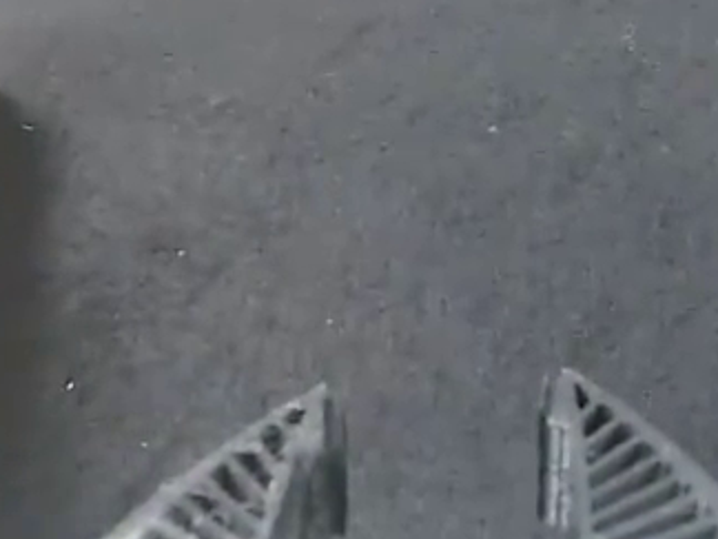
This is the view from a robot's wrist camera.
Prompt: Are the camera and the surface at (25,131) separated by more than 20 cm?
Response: Yes.

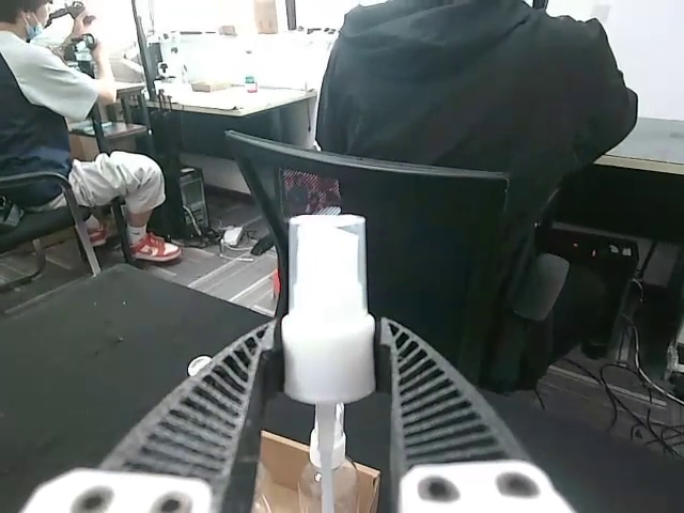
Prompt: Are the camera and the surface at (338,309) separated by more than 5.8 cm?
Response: Yes.

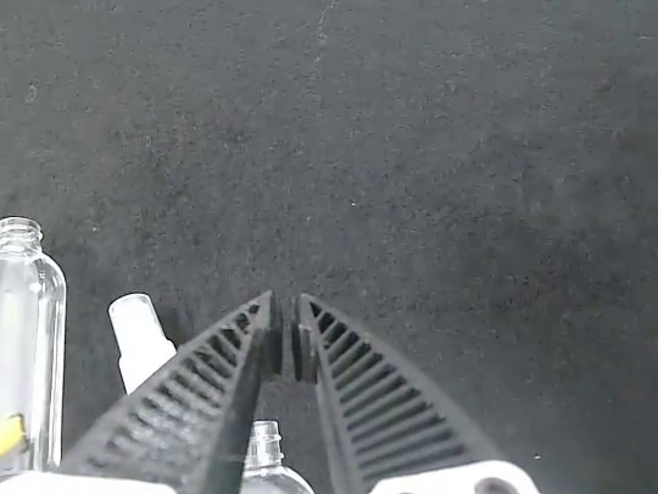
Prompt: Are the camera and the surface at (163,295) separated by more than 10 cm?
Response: Yes.

